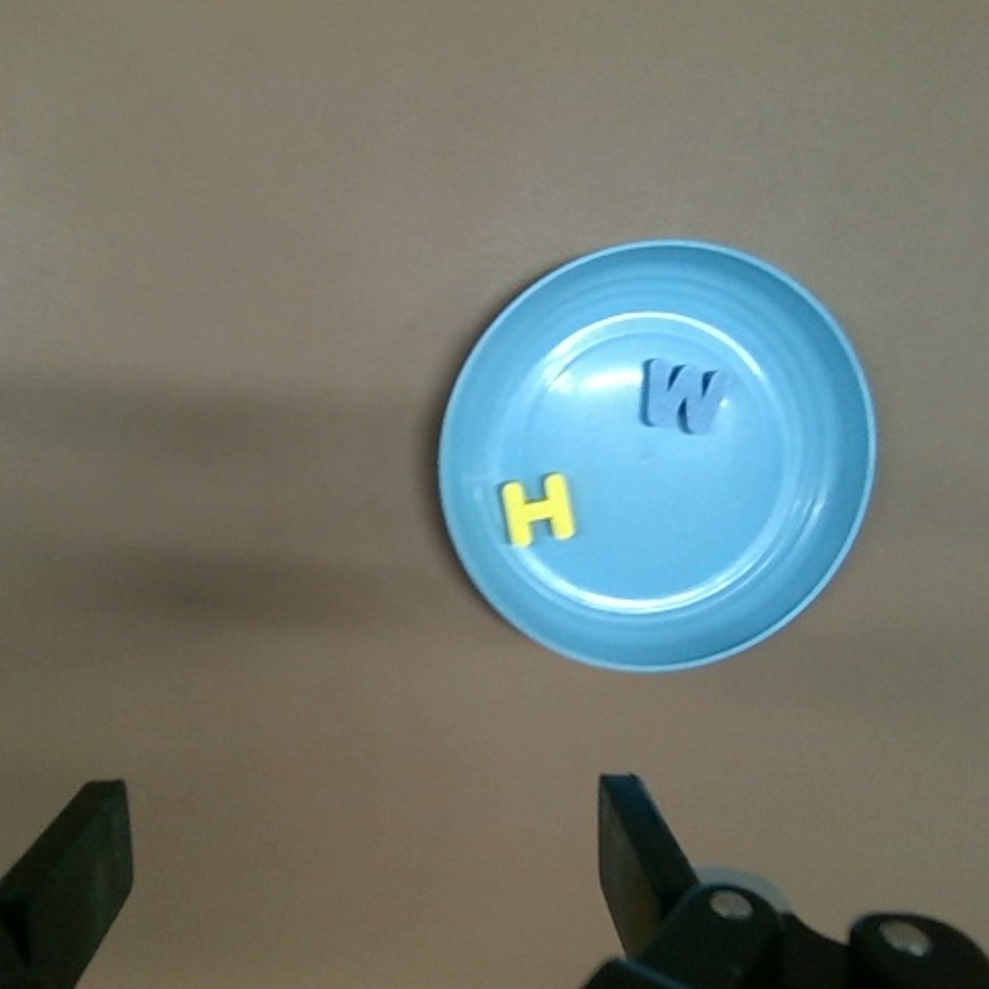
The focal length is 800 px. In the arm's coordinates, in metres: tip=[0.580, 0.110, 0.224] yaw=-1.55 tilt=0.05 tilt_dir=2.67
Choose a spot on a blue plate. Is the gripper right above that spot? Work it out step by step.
Blue plate: pixel (765, 518)
Spot straight below the gripper: (403, 544)
Error right in the picture ≈ 0.176 m
Error up in the picture ≈ 0.011 m
Picture right, in the arm's axes = (cos(yaw), sin(yaw)) = (cos(-1.55), sin(-1.55)) = (0.021, -1.000)
Picture up, in the arm's axes = (-sin(yaw), cos(yaw)) = (1.000, 0.021)
Move = error right × picture right + error up × picture up = 0.176 × (0.021, -1.000) + 0.011 × (1.000, 0.021) = (0.015, -0.176) m
New position = tip + move = (0.580, 0.110) + (0.015, -0.176) = (0.595, -0.066) m
Length of the move = √(0.015² + (-0.176)²) = 0.177 m
Lined up (within 0.02 m)? 0.177 ≥ 0.02, so no
